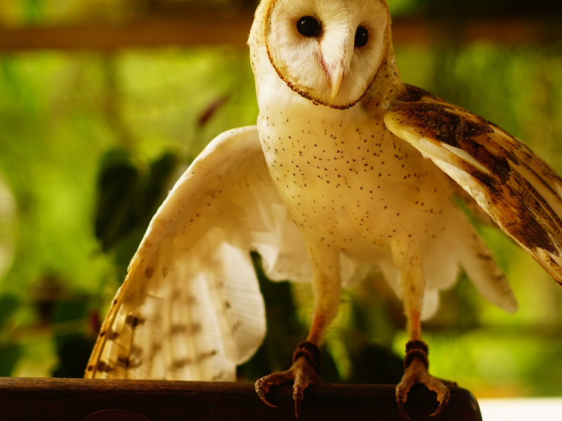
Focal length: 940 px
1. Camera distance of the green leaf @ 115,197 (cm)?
Depth: 89 centimetres.
